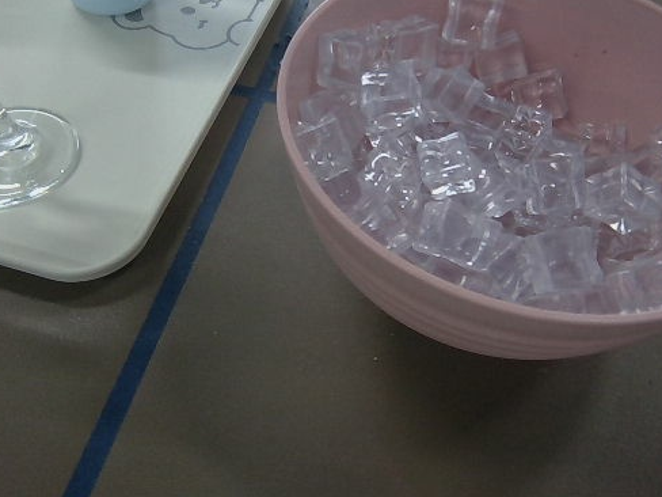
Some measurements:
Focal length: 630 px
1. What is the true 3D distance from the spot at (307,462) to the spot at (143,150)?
That's roughly 7.6 in.
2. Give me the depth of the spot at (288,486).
The spot at (288,486) sits about 9.9 in away.
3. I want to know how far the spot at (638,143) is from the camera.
It's 12.1 in away.
